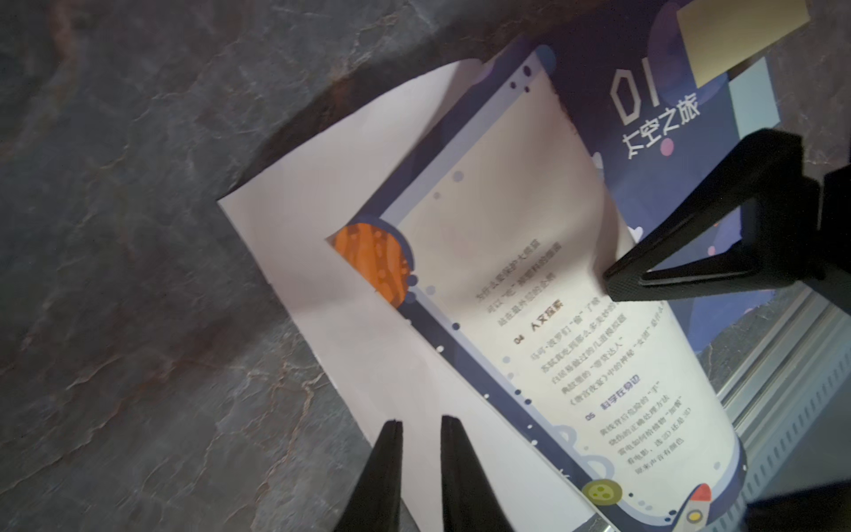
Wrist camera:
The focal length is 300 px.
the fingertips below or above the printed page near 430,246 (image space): below
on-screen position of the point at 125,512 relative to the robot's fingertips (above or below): below
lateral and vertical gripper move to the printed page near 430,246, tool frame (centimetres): 0.4 right, 2.4 up
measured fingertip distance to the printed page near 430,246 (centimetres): 8.7
